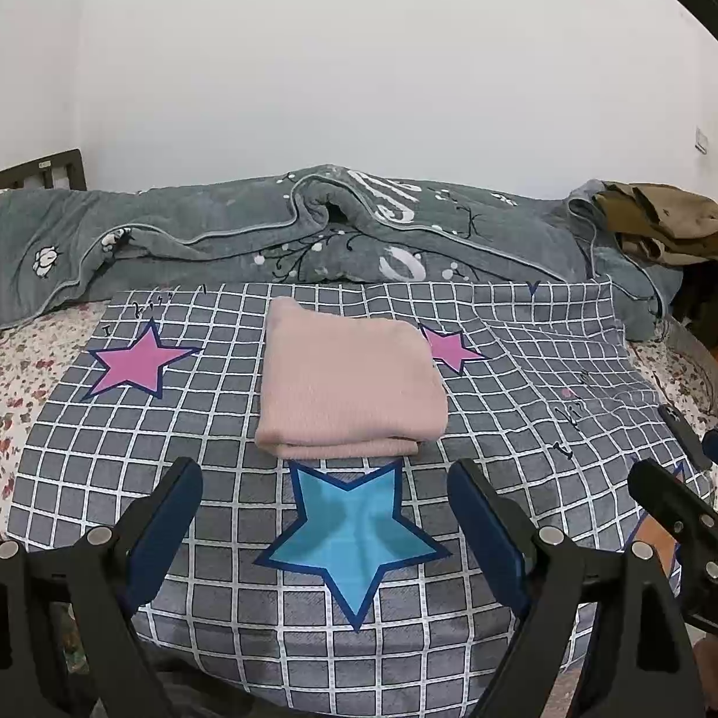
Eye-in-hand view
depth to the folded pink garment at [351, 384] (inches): 14
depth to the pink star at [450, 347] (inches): 21
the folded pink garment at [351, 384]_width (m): 0.20
